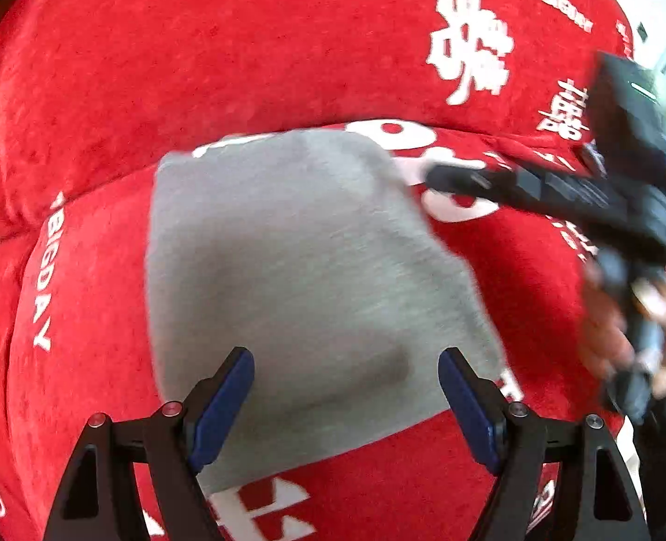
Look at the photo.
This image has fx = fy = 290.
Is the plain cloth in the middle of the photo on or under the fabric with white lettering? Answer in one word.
On
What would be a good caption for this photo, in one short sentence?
A grey cloth lies on red fabric with white lettering while a hand holds a black gripper at the right.
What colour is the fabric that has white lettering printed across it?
The fabric with white lettering is red.
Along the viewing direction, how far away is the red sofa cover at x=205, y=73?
20.0 cm
